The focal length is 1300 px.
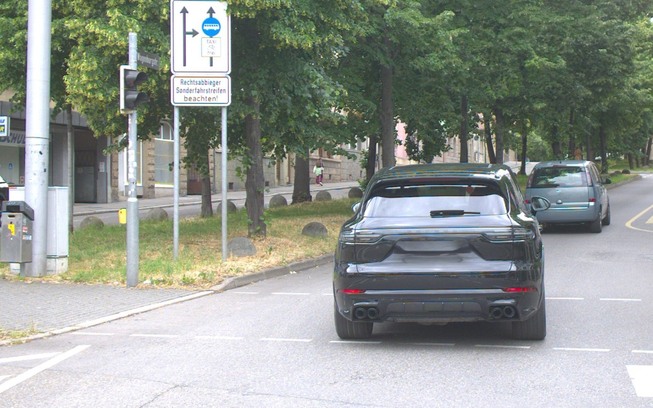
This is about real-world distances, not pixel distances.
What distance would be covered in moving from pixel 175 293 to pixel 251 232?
7580 mm

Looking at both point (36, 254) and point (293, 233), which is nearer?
point (36, 254)

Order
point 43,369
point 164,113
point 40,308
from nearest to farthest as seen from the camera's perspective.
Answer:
point 43,369 → point 40,308 → point 164,113

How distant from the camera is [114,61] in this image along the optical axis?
20.1m

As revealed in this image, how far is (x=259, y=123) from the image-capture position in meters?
22.0

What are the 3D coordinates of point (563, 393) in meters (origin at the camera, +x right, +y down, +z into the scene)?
(1.75, 1.39, 9.57)

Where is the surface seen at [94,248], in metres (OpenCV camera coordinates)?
(-3.83, 0.72, 21.51)

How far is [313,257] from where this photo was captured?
2092 centimetres

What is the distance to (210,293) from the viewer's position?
1687 cm

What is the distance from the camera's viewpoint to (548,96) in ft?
137

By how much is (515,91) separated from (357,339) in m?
25.2

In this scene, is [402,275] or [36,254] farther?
[36,254]

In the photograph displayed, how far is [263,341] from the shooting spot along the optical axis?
41.2 ft

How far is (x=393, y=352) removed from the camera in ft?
38.2

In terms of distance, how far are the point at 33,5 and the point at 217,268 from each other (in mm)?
6456

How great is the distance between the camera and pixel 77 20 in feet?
73.5

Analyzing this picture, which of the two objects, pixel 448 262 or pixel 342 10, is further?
pixel 342 10

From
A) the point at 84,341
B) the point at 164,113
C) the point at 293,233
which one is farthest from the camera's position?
the point at 293,233

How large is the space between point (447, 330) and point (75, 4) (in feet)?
39.8

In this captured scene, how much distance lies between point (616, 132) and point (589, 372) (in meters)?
64.2

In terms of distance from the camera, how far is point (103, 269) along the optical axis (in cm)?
1953

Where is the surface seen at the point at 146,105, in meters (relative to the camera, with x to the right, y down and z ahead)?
(-2.38, -1.29, 17.26)

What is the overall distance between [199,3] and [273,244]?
4200 mm
